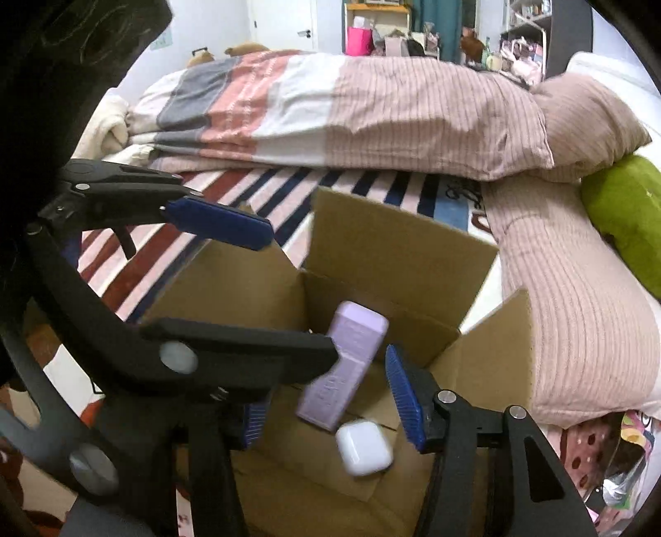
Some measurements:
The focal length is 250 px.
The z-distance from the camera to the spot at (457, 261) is 152 mm.
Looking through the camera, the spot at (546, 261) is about 255 mm away.
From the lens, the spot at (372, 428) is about 196 mm away.
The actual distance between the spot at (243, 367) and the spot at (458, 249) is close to 143 mm.
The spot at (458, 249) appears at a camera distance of 148 mm.
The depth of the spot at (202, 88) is 490 mm.
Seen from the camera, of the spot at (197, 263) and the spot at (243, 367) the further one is the spot at (197, 263).
